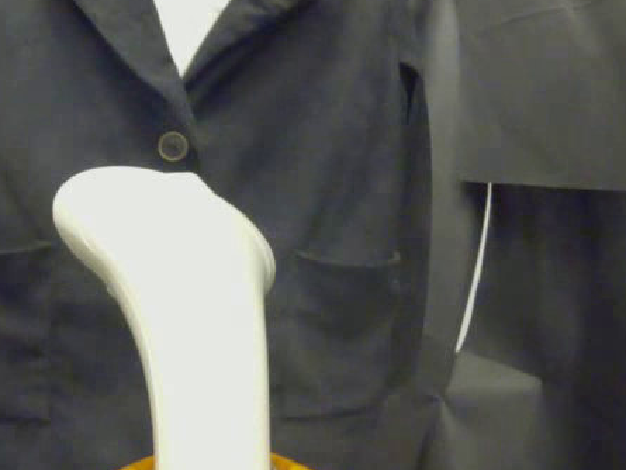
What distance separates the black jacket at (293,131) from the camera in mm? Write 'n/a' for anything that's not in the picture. 330
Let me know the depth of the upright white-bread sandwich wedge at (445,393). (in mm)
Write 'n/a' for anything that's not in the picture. n/a
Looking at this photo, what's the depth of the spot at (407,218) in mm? 395
